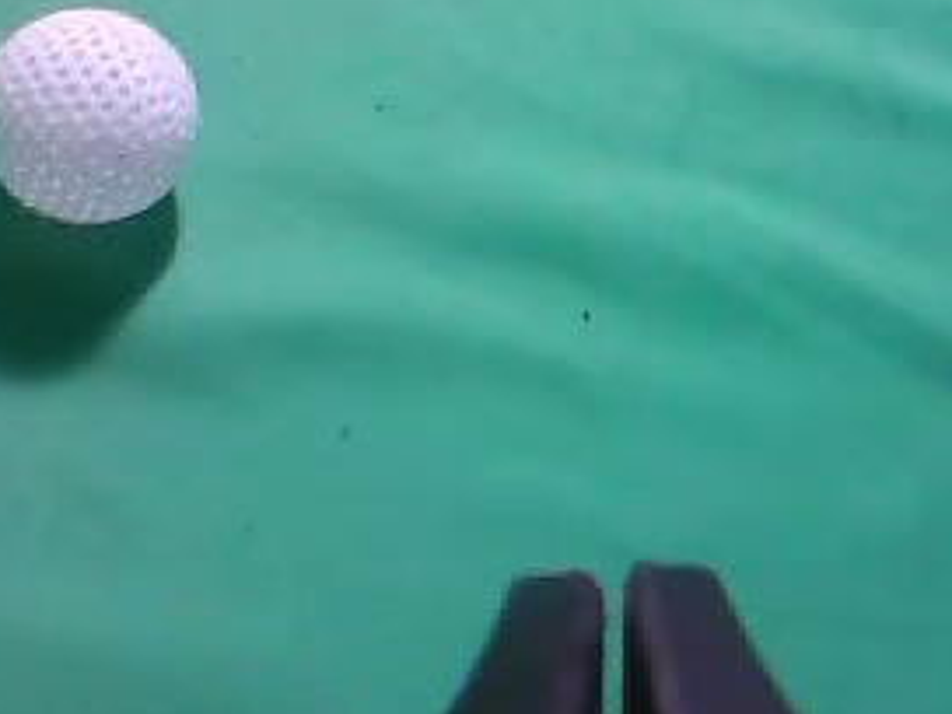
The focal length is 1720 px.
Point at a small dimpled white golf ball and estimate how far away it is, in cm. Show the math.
Location: (85, 96)
Edges: (91, 8), (91, 222)
Apparent span = 222 - 8 = 214 px
True span ≈ 3.9 cm
Depth = focal length × true span / apparent span = 1720 × 3.9 / 214 = 31.3 cm
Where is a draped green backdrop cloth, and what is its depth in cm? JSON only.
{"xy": [950, 43], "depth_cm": 39.1}
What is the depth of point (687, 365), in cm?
34.1
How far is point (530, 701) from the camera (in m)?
0.096
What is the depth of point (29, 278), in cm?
33.1
